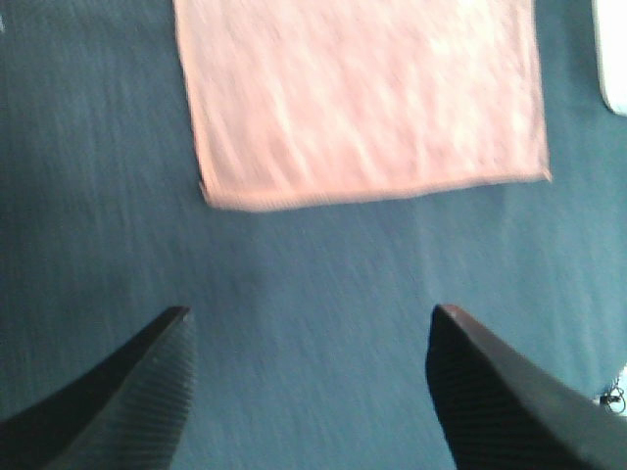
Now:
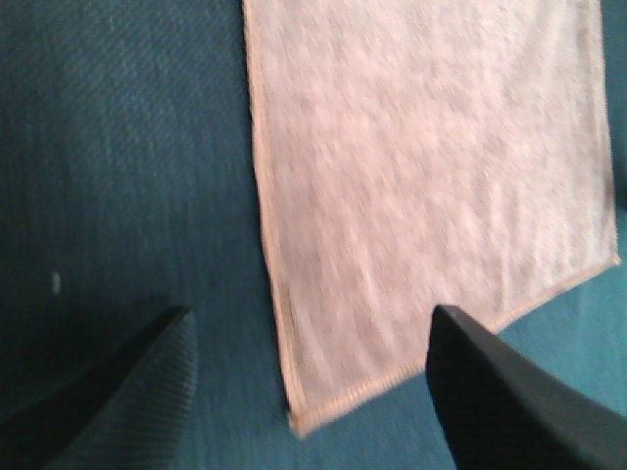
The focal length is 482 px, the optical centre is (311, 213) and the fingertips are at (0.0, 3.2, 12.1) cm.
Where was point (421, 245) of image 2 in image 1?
[334, 97]
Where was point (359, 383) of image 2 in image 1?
[270, 186]
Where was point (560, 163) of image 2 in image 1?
[482, 68]
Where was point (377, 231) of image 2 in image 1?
[290, 71]
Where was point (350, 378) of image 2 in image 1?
[262, 181]
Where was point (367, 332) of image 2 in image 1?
[279, 150]
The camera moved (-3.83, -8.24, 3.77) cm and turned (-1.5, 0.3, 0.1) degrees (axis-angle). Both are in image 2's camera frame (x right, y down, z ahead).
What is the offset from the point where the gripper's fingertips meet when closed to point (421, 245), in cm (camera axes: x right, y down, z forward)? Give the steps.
In image 1: (334, 97)
Lens distortion: small
Without the rotation = (334, 97) rotated by (1.5, -0.3, -0.1) degrees = (331, 84)
Parallax in y = 84 − 245 = -161 px
Pixels from centre = 84 − 213 = -129 px
Depth = (focal length × move down − pixels from centre × move ahead) ÷ parallax = (482 × (-8.24) − (-129) × 3.77) ÷ (-161) = (-3971.68 − (-486.33)) ÷ (-161) = -3485.35 ÷ (-161) = 21.6 cm
Right of the camera = (x − centre x) × depth ÷ focal length = (421 − 311) × 21.6 ÷ 482 = 4.9 cm
Down from the camera = (y − centre y) × depth ÷ focal length = (245 − 213) × 21.6 ÷ 482 = 1.4 cm
From the fingertips = (right, down, depth) − fingertips = (4.9, 1.4, 21.6) − (0.0, 3.2, 12.1) = (4.9, -1.8, 9.5) cm
Is that point where the fingertips would close? no
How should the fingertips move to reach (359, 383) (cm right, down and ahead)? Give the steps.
In image 1: (270, 186)
Lens distortion: small
Without the rotation = (270, 186) rotated by (1.5, -0.3, -0.1) degrees = (267, 173)
Parallax in y = 173 − 383 = -210 px
Pixels from centre = 173 − 213 = -40 px
Depth = (focal length × move down − pixels from centre × move ahead) ÷ parallax = (482 × (-8.24) − (-40) × 3.77) ÷ (-210) = (-3971.68 − (-150.8)) ÷ (-210) = -3820.88 ÷ (-210) = 18.2 cm
Right of the camera = (x − centre x) × depth ÷ focal length = (359 − 311) × 18.2 ÷ 482 = 1.8 cm
Down from the camera = (y − centre y) × depth ÷ focal length = (383 − 213) × 18.2 ÷ 482 = 6.4 cm
From the fingertips = (right, down, depth) − fingertips = (1.8, 6.4, 18.2) − (0.0, 3.2, 12.1) = (1.8, 3.2, 6.1) cm
Is that point where the fingertips would close? no
